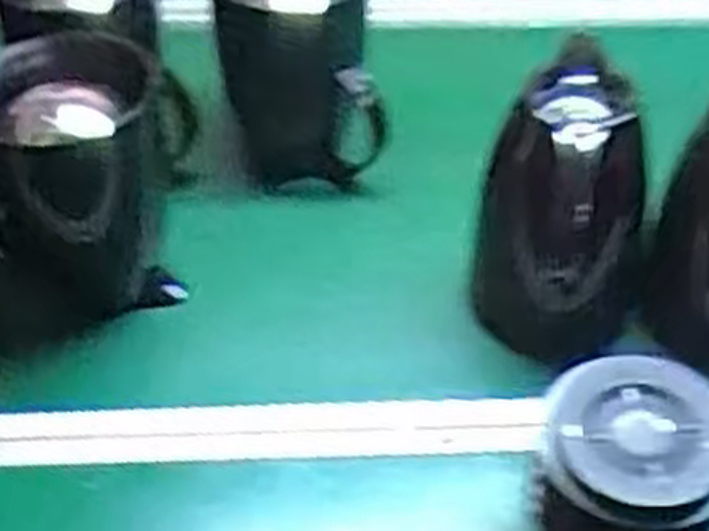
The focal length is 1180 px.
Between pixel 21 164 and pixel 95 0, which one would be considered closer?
pixel 21 164

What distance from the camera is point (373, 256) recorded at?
984 mm

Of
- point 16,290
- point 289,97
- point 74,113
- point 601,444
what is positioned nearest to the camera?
point 601,444

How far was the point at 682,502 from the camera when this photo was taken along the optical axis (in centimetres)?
68.0

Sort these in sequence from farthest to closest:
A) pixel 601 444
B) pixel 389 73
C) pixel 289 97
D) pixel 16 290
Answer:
pixel 389 73, pixel 289 97, pixel 16 290, pixel 601 444

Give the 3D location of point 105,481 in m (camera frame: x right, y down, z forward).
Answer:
(-0.167, 0.146, 0.803)

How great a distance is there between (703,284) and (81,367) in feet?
1.587

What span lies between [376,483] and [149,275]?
0.248 meters

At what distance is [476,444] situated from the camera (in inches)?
32.06

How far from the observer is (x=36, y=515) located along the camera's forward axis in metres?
0.774

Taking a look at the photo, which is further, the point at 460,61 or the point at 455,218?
the point at 460,61

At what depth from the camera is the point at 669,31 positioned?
3.868 ft

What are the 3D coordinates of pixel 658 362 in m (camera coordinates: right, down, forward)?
(0.192, 0.062, 0.740)

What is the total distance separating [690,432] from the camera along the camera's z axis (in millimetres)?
711

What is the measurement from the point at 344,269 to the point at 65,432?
27.7 centimetres

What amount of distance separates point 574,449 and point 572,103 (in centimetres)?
23.5

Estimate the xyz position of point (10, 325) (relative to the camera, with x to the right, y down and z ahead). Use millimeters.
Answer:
(-272, 48, 948)

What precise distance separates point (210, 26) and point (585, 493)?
601 millimetres

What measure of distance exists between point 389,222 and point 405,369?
13.0cm

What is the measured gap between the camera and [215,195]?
1.027 metres

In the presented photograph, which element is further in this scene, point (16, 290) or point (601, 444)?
point (16, 290)

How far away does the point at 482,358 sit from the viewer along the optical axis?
3.047 ft

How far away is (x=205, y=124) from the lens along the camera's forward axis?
1067 millimetres
